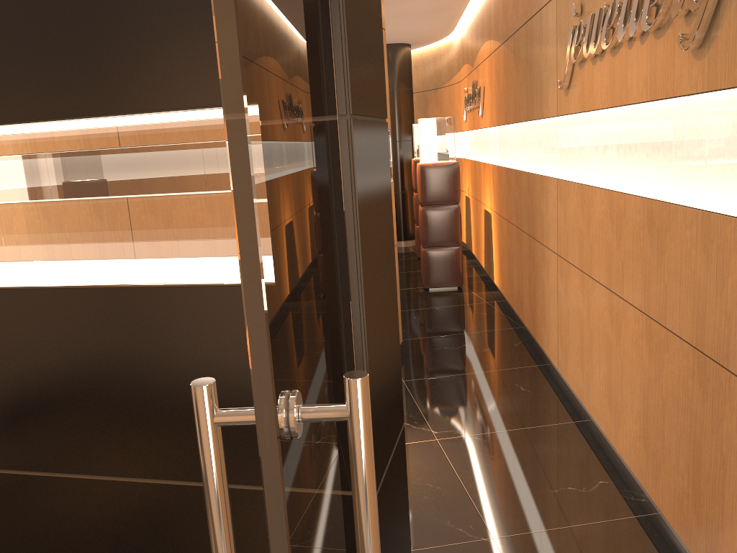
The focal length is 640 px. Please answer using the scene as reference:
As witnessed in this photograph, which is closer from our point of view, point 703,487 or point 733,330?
point 733,330

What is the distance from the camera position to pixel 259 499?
1.59 meters

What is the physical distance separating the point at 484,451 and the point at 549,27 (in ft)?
9.12

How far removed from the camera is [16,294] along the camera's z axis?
1.63 meters

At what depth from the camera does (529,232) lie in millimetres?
5258

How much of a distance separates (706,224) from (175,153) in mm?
1804

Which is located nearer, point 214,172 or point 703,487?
point 214,172

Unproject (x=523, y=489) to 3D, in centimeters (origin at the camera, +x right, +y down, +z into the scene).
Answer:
(78, 108, 322)

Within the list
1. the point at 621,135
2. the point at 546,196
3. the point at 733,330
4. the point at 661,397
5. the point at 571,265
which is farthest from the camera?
the point at 546,196

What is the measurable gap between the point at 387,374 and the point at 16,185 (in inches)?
40.8

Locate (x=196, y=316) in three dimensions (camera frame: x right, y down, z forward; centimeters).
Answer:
(-41, 10, 152)

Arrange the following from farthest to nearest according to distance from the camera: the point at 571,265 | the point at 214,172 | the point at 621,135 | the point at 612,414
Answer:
the point at 571,265, the point at 612,414, the point at 621,135, the point at 214,172

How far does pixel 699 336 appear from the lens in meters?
2.33

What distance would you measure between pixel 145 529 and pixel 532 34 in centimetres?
432

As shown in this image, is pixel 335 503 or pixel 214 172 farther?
pixel 214 172

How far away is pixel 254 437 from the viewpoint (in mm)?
1559

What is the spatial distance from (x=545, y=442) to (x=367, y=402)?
132 inches

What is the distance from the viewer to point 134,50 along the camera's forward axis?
1.42 meters

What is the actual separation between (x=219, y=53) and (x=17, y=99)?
1.26m

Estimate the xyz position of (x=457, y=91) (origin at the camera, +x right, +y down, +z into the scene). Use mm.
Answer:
(1388, -2883, 9968)

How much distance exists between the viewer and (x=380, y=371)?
1.58 meters

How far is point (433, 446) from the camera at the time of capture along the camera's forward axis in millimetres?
3730

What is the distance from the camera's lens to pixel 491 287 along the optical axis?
7571 mm
